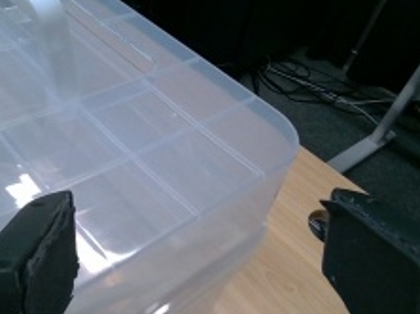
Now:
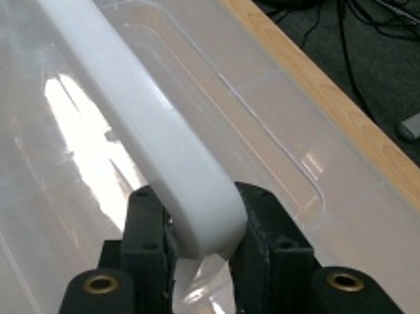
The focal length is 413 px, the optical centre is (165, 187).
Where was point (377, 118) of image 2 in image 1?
hidden
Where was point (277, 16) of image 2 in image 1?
hidden
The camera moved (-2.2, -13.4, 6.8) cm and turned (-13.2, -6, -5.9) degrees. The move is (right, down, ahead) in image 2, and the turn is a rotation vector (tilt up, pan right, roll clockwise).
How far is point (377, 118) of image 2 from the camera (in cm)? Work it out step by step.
Same point in image 1: hidden, so can't triangulate
Estimated depth ≈ 133.9 cm
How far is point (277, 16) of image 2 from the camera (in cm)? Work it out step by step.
Same point in image 1: hidden, so can't triangulate
Estimated depth ≈ 151.2 cm
